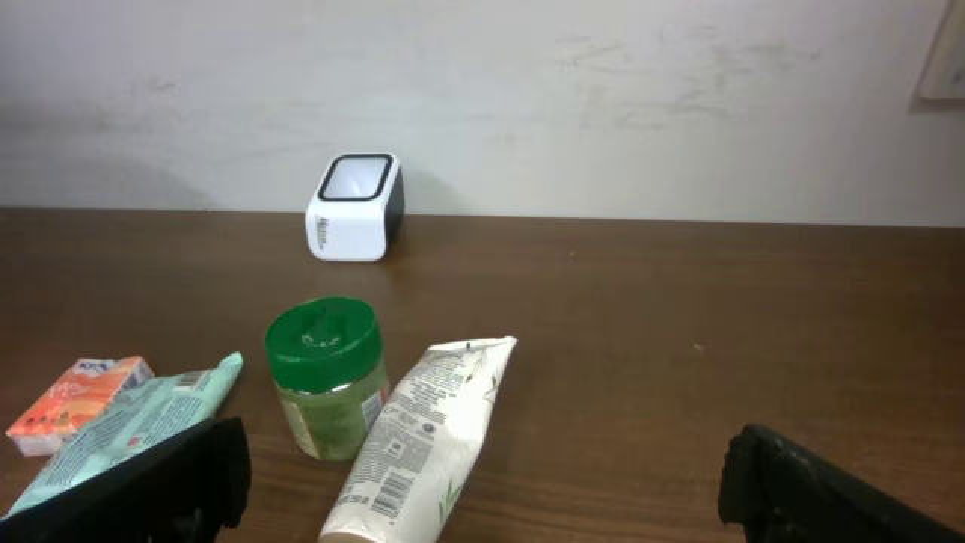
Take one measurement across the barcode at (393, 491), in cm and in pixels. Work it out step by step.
Physical size ≈ 2.0 cm
Opposite edges: (382, 513), (401, 477)
Apparent size = √((401 - 382)² + (513 - 477)²) = 41 px
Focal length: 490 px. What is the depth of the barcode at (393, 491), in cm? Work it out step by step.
Distance = focal length × physical size / apparent size = 490 × 2.0 / 41 = 23.9 cm
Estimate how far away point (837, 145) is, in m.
0.53
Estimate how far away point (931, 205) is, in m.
0.54
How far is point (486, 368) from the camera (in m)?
0.33
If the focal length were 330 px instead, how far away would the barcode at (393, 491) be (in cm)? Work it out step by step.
Distance = focal length × physical size / apparent size = 330 × 2.0 / 41 = 16.1 cm
